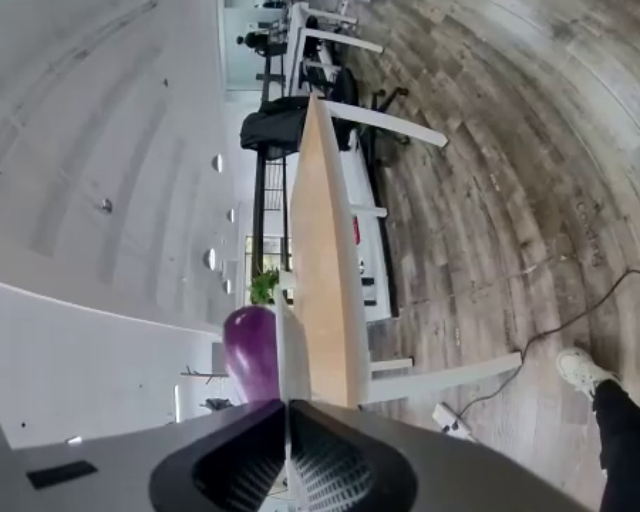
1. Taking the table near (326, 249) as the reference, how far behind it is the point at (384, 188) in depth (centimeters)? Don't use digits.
One hundred seven centimetres
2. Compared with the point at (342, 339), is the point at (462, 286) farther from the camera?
Yep
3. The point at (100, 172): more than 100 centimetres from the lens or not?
Yep
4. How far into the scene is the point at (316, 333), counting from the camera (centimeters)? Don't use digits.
Sixty-four centimetres
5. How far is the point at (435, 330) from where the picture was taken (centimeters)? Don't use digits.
One hundred four centimetres
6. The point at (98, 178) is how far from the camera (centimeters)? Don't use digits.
Two hundred twelve centimetres
